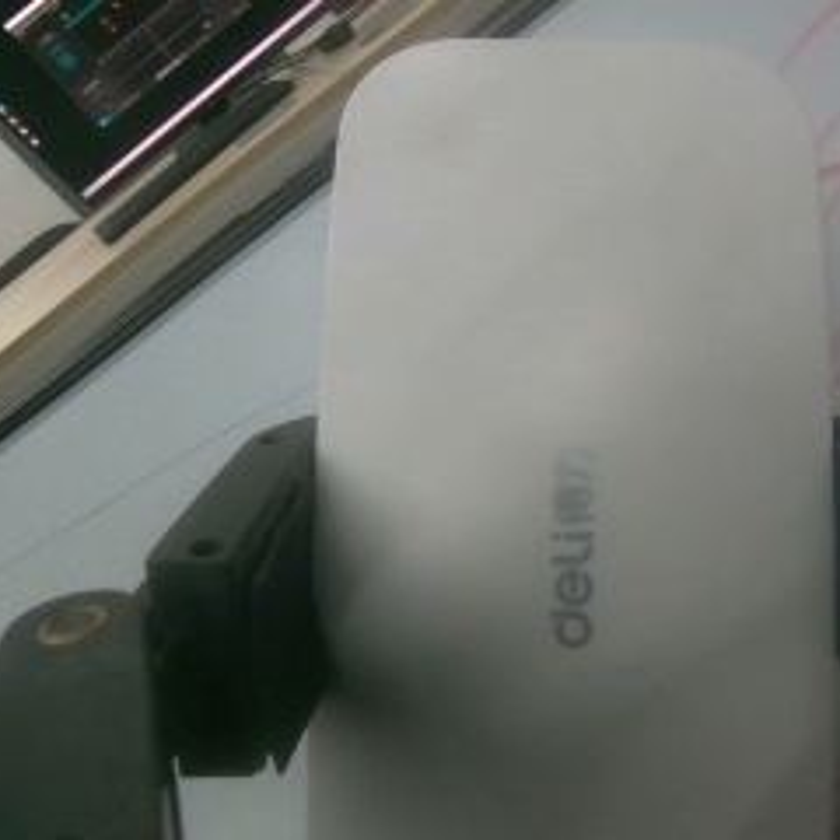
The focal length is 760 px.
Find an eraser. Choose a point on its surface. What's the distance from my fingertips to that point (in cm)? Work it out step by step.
Where the fingertips would meet: pixel (555, 470), depth ≈ 11.4 cm
Eraser: pixel (572, 435), depth ≈ 8.8 cm
Ahead = object depth - fingertip depth = 8.8 - 11.4 = -2.6 cm
Right of the fingertips ≈ 0.0 cm
Down from the fingertips ≈ -0.6 cm
Straight-line distance = √(ahead² + right² + down²) = √((-2.6)² + 0.0² + (-0.6)²) = 2.7 cm
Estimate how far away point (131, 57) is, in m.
1.458
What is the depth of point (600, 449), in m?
0.087
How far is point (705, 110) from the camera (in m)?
0.092
